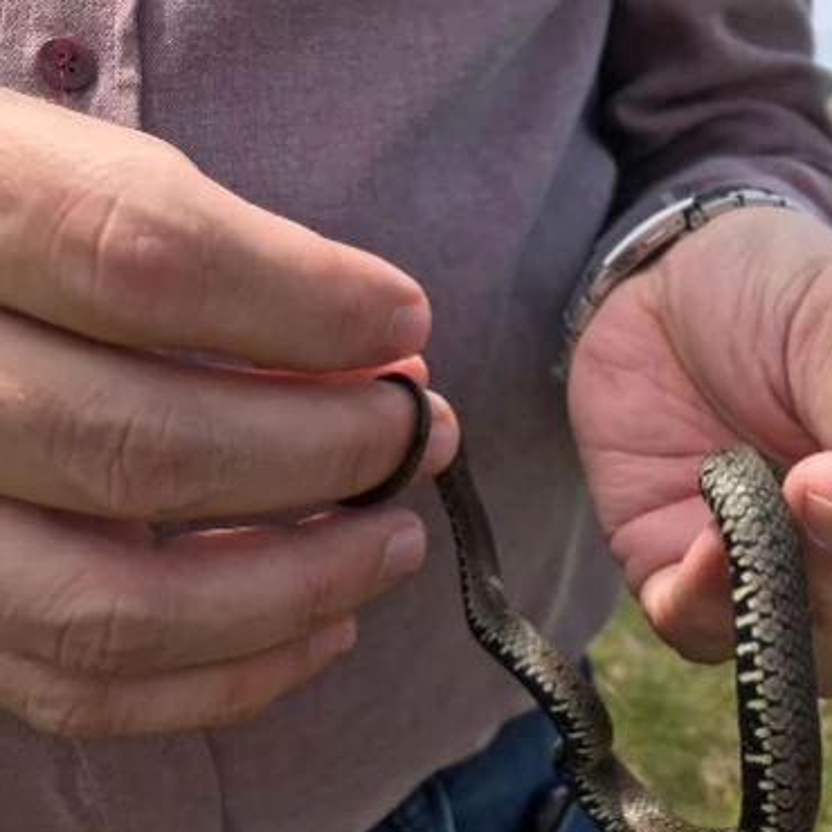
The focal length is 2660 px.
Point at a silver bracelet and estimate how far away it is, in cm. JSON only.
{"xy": [653, 248], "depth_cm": 49.7}
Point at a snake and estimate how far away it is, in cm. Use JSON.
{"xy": [756, 664], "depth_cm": 44.4}
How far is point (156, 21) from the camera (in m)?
0.424
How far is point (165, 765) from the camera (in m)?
0.453
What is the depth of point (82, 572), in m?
0.392
